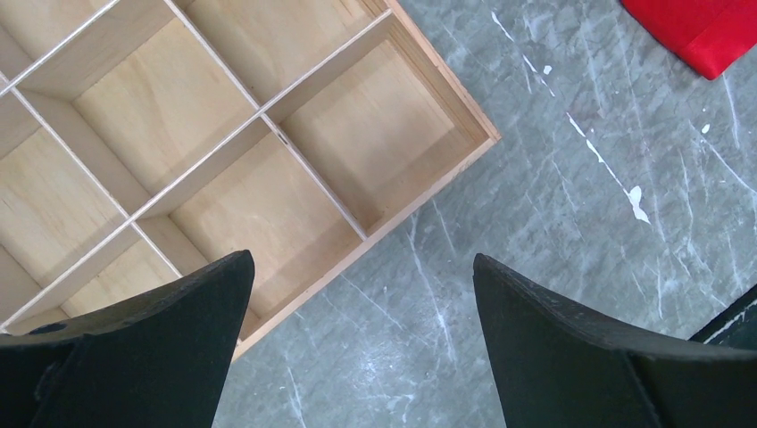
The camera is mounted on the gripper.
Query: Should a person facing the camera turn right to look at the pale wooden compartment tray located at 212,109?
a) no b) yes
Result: b
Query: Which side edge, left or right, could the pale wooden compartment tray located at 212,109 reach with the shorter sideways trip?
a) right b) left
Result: b
